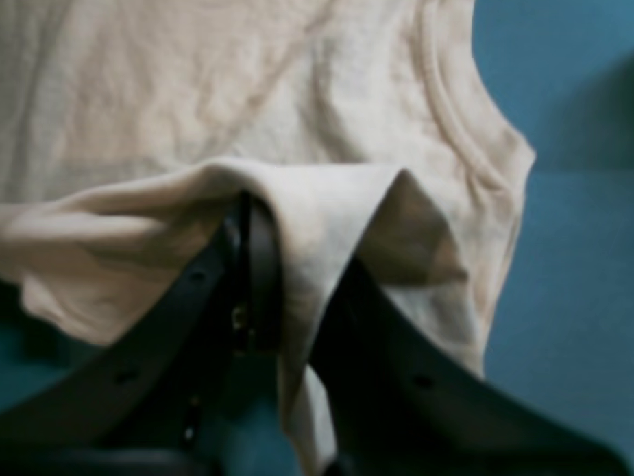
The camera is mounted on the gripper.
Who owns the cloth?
I can't tell from the photo who owns it.
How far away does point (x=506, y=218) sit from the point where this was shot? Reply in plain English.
Its depth is about 19.4 cm.
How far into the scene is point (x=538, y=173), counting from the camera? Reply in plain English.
Around 20.5 cm.
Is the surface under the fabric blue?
Yes, it's a teal blue.
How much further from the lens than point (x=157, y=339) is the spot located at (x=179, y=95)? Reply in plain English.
Roughly 17.7 cm.
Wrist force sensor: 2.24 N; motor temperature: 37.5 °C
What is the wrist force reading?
The wrist force sensor reads 2.24 N.
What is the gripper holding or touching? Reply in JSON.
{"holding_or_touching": "cream fabric"}
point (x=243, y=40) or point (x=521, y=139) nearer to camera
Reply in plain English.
Point (x=521, y=139) is in front.
